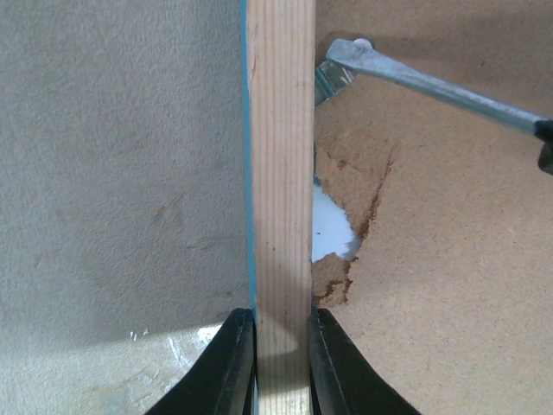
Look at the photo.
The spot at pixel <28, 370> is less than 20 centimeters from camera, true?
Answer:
yep
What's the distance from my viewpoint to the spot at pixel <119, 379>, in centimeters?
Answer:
10.1 centimeters
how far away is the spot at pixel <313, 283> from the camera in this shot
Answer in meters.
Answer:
0.094 meters
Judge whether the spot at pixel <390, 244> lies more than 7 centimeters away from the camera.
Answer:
yep
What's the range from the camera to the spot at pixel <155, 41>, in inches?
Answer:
3.2 inches
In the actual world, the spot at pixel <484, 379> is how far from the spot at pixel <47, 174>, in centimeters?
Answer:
14.5 centimeters
